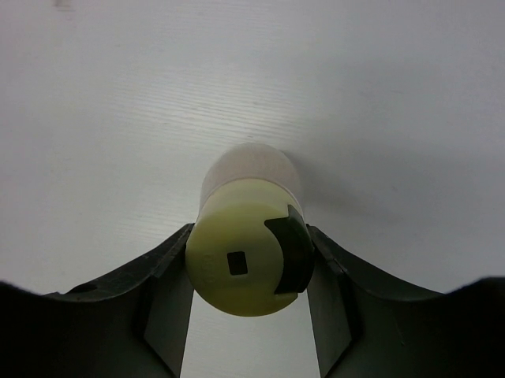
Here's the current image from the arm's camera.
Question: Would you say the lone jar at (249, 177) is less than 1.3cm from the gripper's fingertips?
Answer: no

